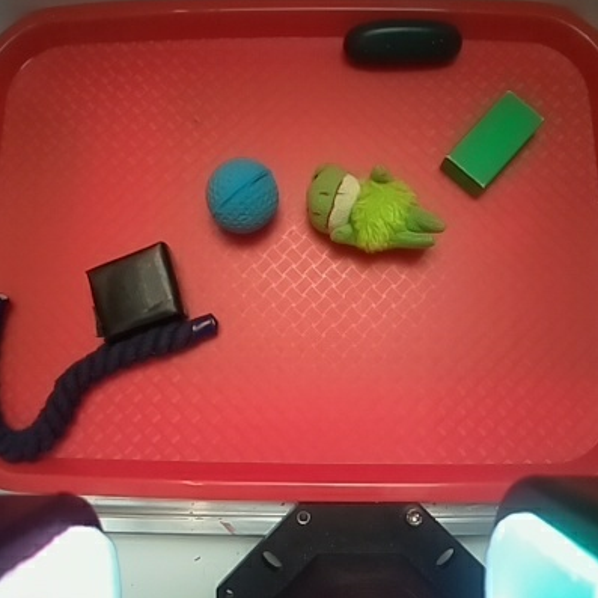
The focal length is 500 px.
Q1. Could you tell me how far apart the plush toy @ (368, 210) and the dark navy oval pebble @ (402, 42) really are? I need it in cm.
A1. about 11.6 cm

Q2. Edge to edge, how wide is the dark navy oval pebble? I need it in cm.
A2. about 2.7 cm

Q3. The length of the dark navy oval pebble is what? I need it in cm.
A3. about 7.3 cm

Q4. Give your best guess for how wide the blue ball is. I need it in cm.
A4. about 4.0 cm

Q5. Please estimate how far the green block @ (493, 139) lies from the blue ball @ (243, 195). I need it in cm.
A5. about 15.8 cm

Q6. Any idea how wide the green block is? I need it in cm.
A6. about 3.0 cm

